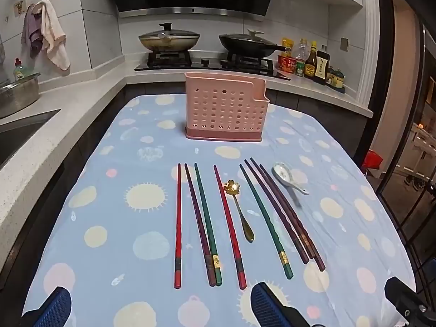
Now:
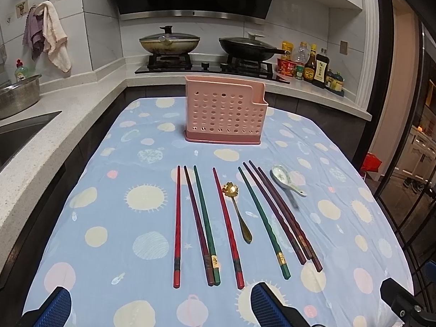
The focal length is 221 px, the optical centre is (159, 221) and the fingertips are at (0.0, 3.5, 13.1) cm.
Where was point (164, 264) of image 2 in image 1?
[164, 264]
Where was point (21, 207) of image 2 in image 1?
[19, 207]
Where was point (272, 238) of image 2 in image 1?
[274, 237]
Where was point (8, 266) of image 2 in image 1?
[7, 267]
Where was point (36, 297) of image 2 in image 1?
[36, 297]
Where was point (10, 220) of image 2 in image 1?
[9, 221]
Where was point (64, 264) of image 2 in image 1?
[64, 265]
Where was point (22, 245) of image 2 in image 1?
[21, 246]
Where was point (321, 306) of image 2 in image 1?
[324, 306]
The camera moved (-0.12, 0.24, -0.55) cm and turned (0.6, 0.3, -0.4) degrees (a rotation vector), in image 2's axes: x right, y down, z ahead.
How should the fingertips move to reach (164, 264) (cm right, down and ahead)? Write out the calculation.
Match in image 1: (164, 264)
Lens distortion: small
Without the rotation = (164, 264) rotated by (-0.6, -0.3, 0.4) degrees = (163, 266)
Shift in y = 266 - 264 = 2 px, too small to triangulate
Estimated depth ~ 27.0 cm
Right of the camera = (x - centre x) * depth / focal length = (164 - 159) * 27.0 / 221 = 0.6 cm
Down from the camera = (y - centre y) * depth / focal length = (264 - 221) * 27.0 / 221 = 5.3 cm
Offset = (right, down, depth) - fingertips = (0.6, 5.3, 27.0) - (0.0, 3.5, 13.1) = (0.6, 1.8, 13.9) cm
Between the fingers? no
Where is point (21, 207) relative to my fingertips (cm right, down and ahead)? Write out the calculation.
Match in image 1: (19, 207)
Lens distortion: too large to triangulate
Estimated depth ~ 28.9 cm
Right of the camera ~ -21.0 cm
Down from the camera ~ -2.2 cm
Offset = (right, down, depth) - fingertips = (-21.0, -2.2, 28.9) - (0.0, 3.5, 13.1) = (-21.0, -5.7, 15.8) cm
Between the fingers? no
